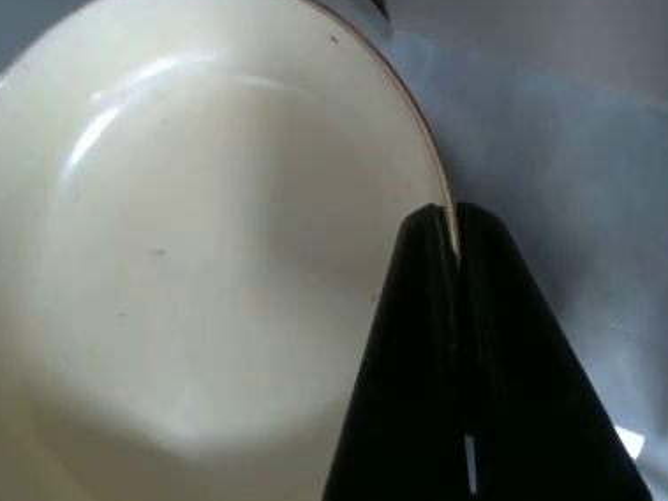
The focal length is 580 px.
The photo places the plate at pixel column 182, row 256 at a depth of 18 centimeters.
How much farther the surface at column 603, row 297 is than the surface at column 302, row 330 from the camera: 48 centimeters.
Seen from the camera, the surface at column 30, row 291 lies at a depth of 19 centimeters.
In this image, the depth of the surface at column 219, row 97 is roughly 17 centimeters.
